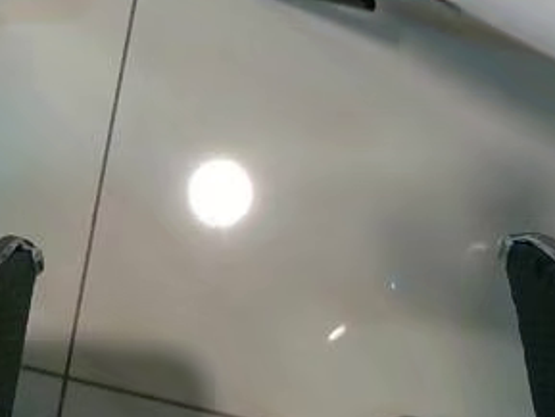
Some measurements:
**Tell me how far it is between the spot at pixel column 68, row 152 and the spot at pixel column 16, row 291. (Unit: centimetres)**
Just about 66.6 centimetres.

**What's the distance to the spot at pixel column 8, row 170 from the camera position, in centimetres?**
Approximately 74.8 centimetres.

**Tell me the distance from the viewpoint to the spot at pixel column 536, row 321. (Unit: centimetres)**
That's 10.7 centimetres.

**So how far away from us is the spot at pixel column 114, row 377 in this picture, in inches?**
28.1 inches from the camera.

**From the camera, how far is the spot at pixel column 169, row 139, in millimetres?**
That's 728 millimetres.

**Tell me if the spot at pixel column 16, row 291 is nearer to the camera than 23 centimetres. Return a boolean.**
true

